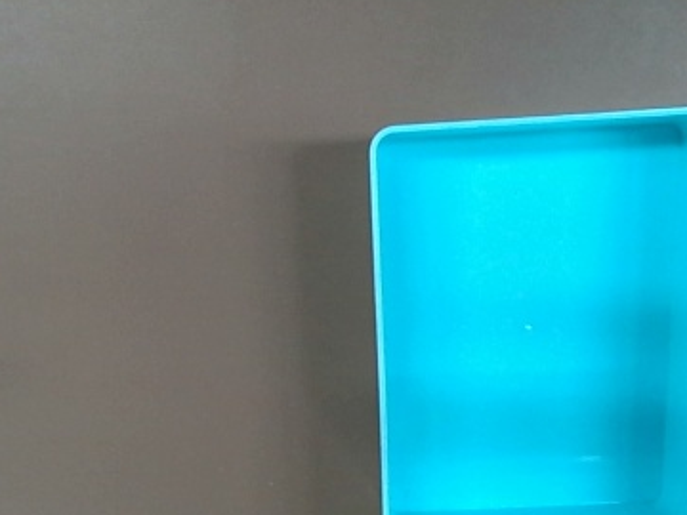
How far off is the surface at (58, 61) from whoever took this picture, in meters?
About 0.526 meters.
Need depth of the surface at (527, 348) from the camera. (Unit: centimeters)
Depth: 57.8 centimeters.
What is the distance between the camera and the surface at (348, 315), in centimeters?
I'd say 56.9 centimeters.
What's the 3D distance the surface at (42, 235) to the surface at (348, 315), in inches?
Around 9.5 inches.
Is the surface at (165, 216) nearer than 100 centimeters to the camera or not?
yep
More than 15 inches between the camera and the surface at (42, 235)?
yep
